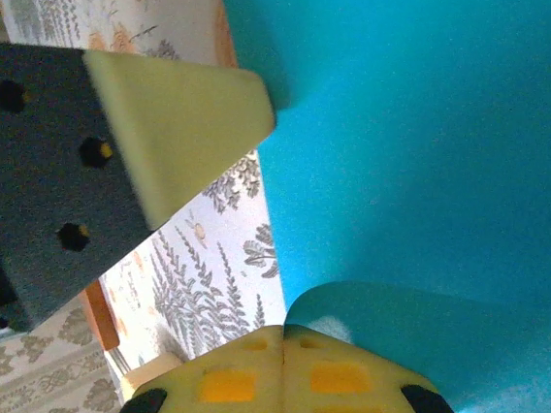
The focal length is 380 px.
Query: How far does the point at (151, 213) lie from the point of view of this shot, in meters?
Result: Roughly 0.074 meters.
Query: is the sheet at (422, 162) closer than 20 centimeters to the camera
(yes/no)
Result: Yes.
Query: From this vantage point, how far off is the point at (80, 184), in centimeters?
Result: Roughly 7.0 centimeters.
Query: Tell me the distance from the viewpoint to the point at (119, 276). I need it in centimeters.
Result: Roughly 34.7 centimeters.
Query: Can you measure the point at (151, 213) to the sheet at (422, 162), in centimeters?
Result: Roughly 5.3 centimeters.
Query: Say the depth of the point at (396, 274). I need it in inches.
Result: Roughly 3.4 inches.
